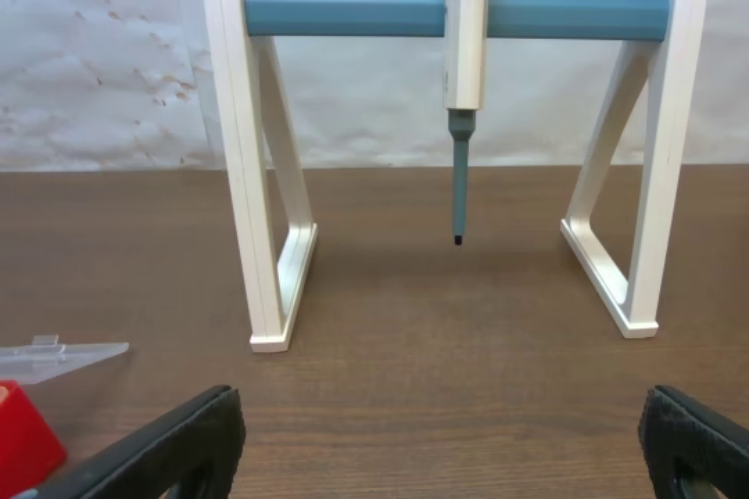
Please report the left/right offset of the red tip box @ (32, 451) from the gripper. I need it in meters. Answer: 0.217 metres to the left
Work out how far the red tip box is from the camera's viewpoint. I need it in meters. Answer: approximately 0.238 metres
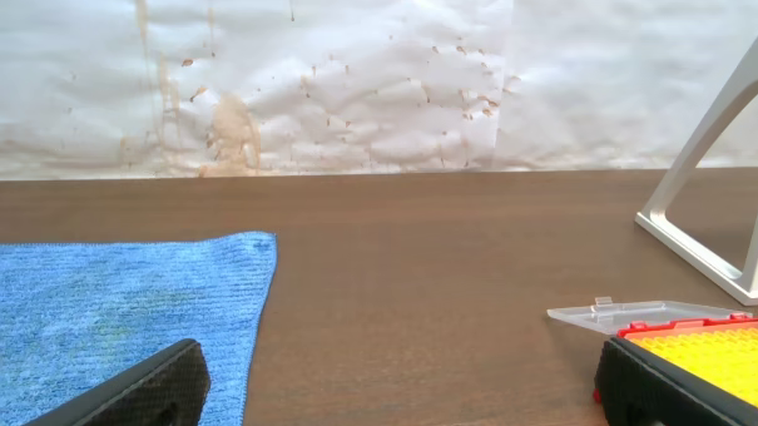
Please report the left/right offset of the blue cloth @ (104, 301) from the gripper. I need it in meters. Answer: 0.262 metres to the left
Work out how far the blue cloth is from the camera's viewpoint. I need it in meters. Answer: approximately 0.349 metres
